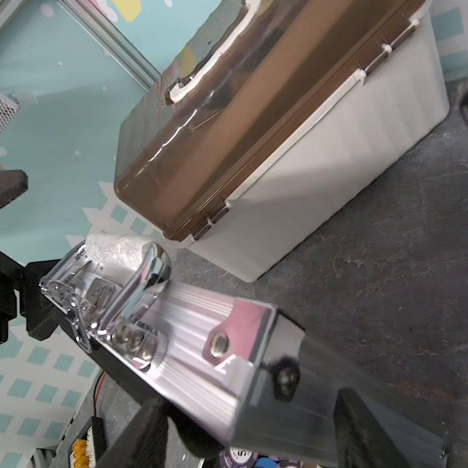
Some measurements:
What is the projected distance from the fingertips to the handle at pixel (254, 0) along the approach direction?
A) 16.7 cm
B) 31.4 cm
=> B
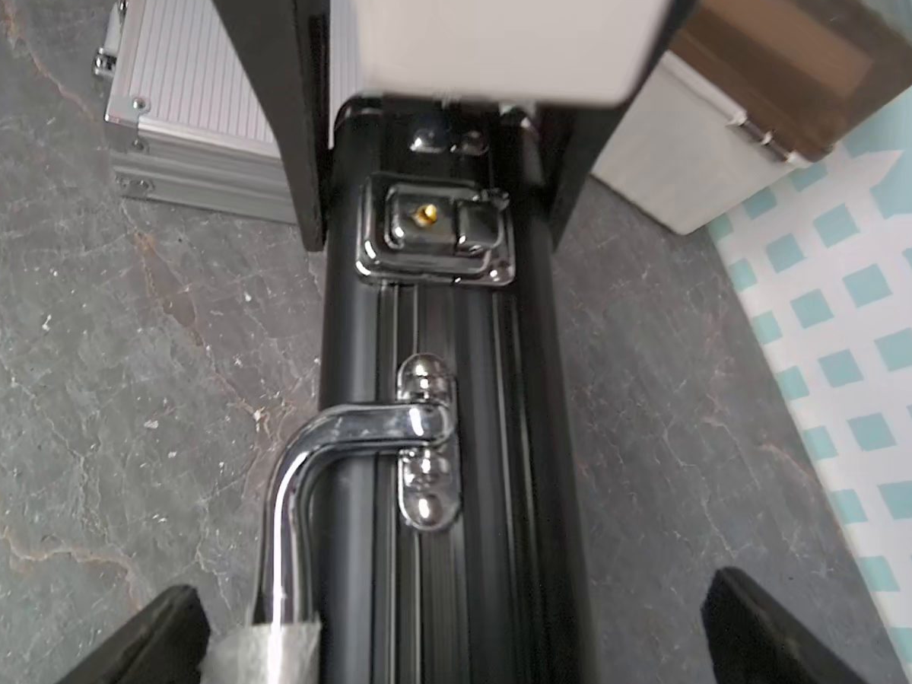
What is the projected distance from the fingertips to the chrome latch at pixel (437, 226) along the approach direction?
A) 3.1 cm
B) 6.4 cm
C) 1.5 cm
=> B
